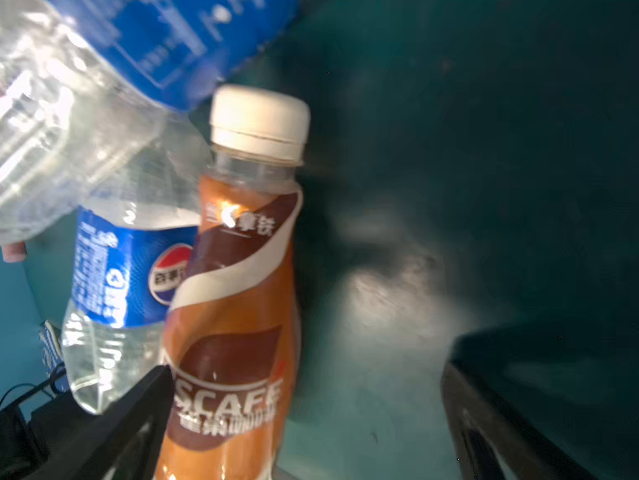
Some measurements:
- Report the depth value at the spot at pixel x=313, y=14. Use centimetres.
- Somewhere near 9.4 cm.
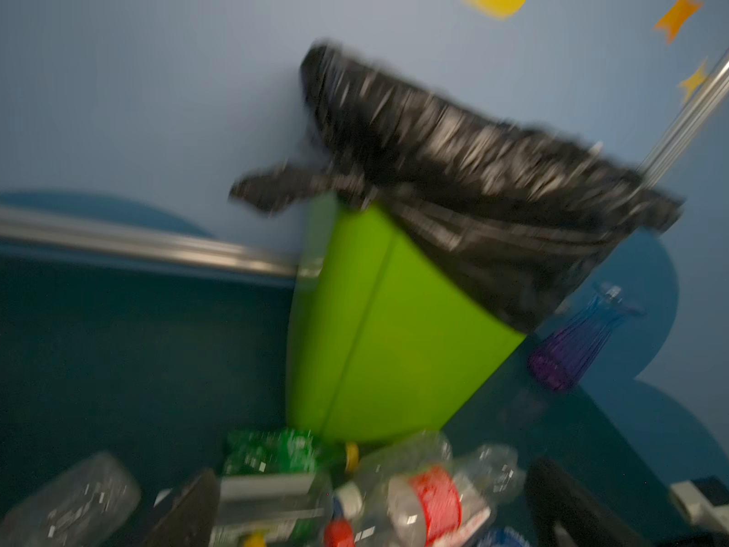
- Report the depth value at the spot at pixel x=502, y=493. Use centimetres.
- Somewhere near 32.6 cm.
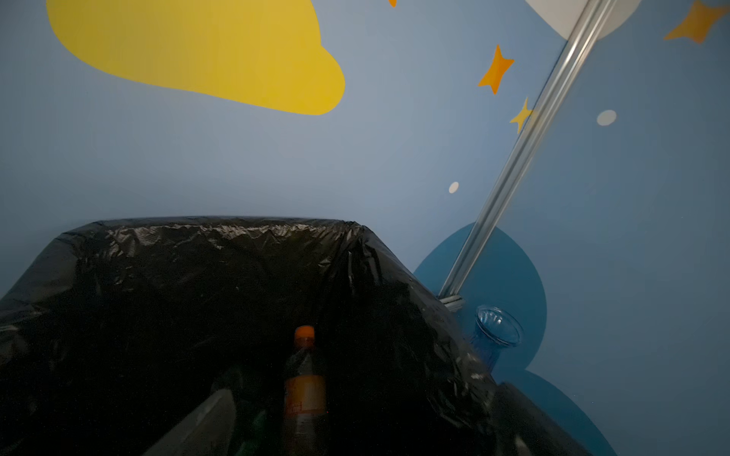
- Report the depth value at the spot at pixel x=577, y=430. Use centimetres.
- Somewhere near 54.7 cm.
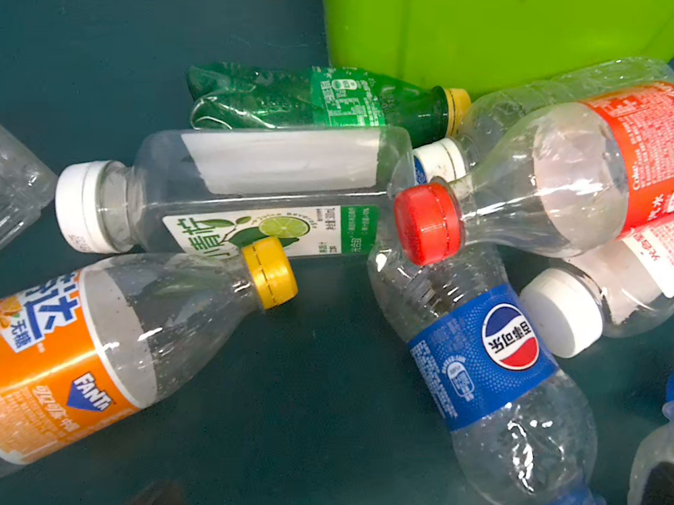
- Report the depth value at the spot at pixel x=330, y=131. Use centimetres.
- Somewhere near 21.0 cm.
